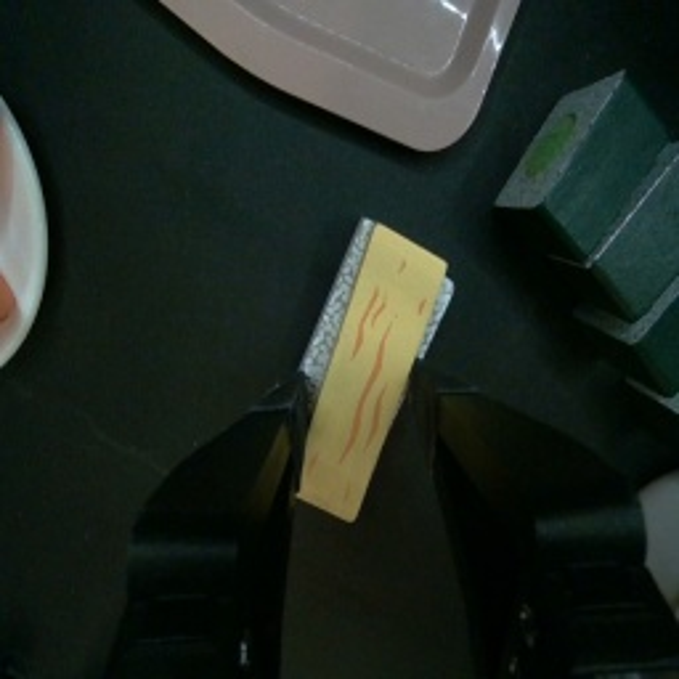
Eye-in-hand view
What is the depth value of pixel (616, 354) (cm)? 14.4 centimetres or so.
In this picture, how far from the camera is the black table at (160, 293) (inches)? Roughly 6.1 inches.
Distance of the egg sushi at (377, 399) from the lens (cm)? The egg sushi at (377, 399) sits about 13.6 centimetres away.
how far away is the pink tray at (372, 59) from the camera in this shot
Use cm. It's about 13.9 centimetres away.
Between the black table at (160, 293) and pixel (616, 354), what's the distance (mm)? Close to 165 millimetres.
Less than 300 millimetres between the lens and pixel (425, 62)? Yes
